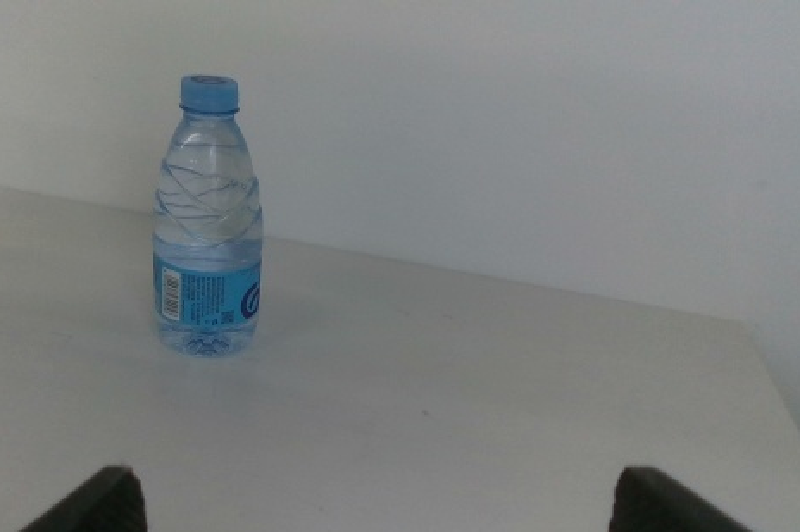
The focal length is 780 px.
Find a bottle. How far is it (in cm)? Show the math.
Location: (209, 229)
Opposite edges: (207, 76), (207, 355)
Span in pixels = 355 - 76 = 279 px
Real span: about 16.4 cm
Depth = focal length * real span / span in pixels = 780 * 16.4 / 279 = 45.8 cm
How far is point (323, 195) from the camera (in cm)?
65.0
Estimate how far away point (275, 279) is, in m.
0.597
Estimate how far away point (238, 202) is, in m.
0.444
